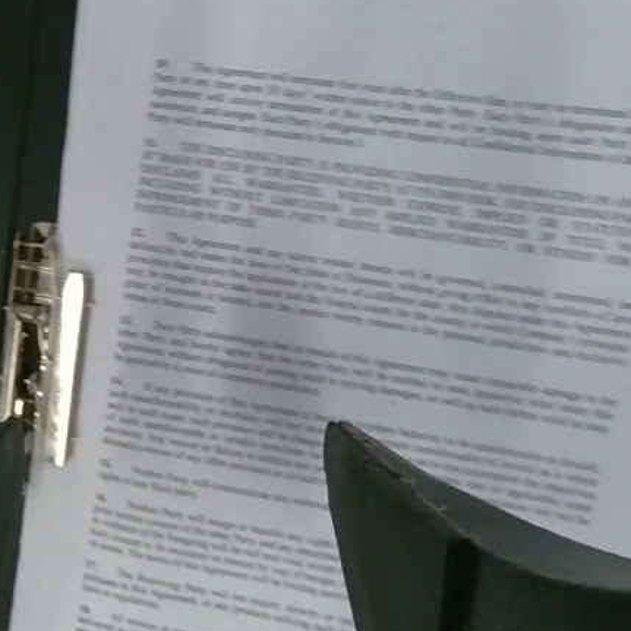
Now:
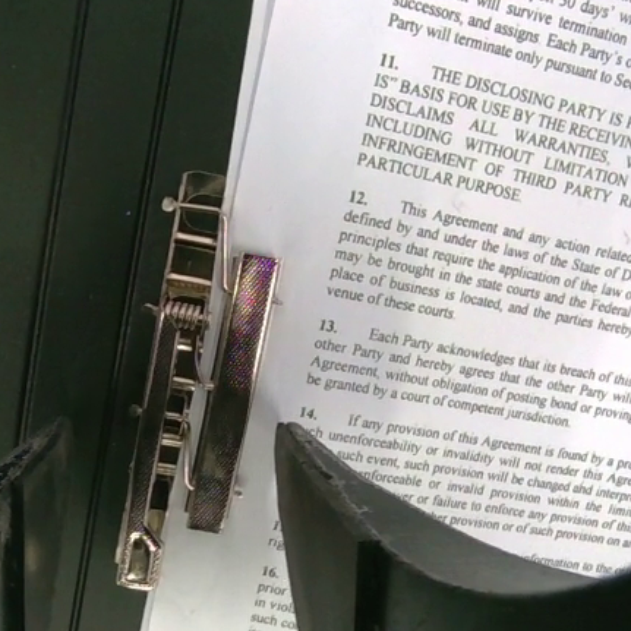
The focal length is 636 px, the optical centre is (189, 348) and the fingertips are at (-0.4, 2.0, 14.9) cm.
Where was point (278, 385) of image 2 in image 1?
[95, 361]
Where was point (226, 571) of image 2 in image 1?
[70, 494]
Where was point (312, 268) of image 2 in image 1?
[111, 280]
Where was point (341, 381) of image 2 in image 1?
[138, 358]
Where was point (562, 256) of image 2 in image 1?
[296, 266]
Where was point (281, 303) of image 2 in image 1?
[93, 305]
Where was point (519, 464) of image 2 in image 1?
[281, 424]
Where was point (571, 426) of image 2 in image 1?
[322, 395]
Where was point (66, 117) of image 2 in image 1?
out of view
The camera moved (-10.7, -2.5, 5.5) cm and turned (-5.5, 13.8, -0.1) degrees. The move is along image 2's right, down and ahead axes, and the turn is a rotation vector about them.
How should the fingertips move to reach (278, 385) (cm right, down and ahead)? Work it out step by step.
Match in image 1: (95, 361)
Lens distortion: small
With the camera's turn undone = (95, 361) rotated by (5.5, -13.8, 0.1) degrees = (-71, 298)
Disparity in x = -71 - 278 = -349 px
Pixels from centre = -71 - 189 = -260 px
Depth = (focal length * move right - pixels from centre * move ahead) / disparity = (636 * (-10.7) - (-260) * 5.5) / (-349) = (-6805.2 - (-1430)) / (-349) = -5375.2 / (-349) = 15.4 cm
Right of the camera = (x - centre x) * depth / focal length = (278 - 189) * 15.4 / 636 = 2.2 cm
Down from the camera = (y - centre y) * depth / focal length = (385 - 348) * 15.4 / 636 = 0.9 cm
Offset = (right, down, depth) - fingertips = (2.2, 0.9, 15.4) - (-0.4, 2.0, 14.9) = (2.6, -1.1, 0.5) cm
Is that point where the fingertips would close? maybe
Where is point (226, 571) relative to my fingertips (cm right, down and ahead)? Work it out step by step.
Match in image 1: (70, 494)
Lens distortion: small
With the camera's turn undone = (70, 494) rotated by (5.5, -13.8, 0.1) degrees = (-96, 439)
Disparity in x = -96 - 226 = -322 px
Pixels from centre = -96 - 189 = -285 px
Depth = (focal length * move right - pixels from centre * move ahead) / disparity = (636 * (-10.7) - (-285) * 5.5) / (-322) = (-6805.2 - (-1567.5)) / (-322) = -5237.7 / (-322) = 16.3 cm
Right of the camera = (x - centre x) * depth / focal length = (226 - 189) * 16.3 / 636 = 0.9 cm
Down from the camera = (y - centre y) * depth / focal length = (571 - 348) * 16.3 / 636 = 5.7 cm
Offset = (right, down, depth) - fingertips = (0.9, 5.7, 16.3) - (-0.4, 2.0, 14.9) = (1.3, 3.7, 1.4) cm
Is that point where the fingertips would close? no
